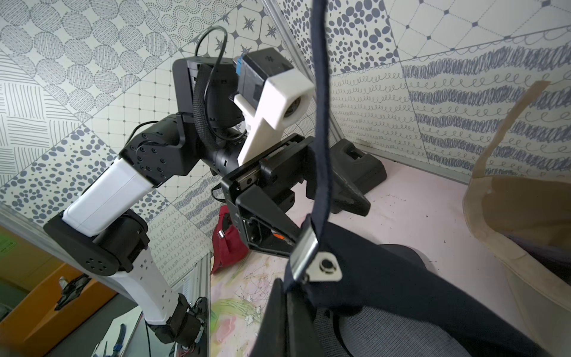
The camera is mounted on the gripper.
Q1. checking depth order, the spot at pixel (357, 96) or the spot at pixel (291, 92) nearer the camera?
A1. the spot at pixel (291, 92)

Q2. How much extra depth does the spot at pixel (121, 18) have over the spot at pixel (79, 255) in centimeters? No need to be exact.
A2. 25 cm

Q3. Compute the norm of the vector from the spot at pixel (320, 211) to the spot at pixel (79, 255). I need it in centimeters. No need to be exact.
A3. 42 cm

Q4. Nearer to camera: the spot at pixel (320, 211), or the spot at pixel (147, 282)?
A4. the spot at pixel (320, 211)

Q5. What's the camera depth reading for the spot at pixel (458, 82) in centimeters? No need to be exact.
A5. 35 cm

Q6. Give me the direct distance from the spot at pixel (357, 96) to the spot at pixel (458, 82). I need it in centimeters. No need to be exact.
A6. 29 cm

